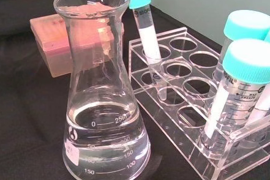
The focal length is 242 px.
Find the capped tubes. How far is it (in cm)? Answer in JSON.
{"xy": [247, 75], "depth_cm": 14.6}
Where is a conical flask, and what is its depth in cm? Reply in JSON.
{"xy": [103, 118], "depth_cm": 18.0}
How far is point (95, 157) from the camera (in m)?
0.19
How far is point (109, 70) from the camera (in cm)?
16.2
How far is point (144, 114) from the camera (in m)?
0.29
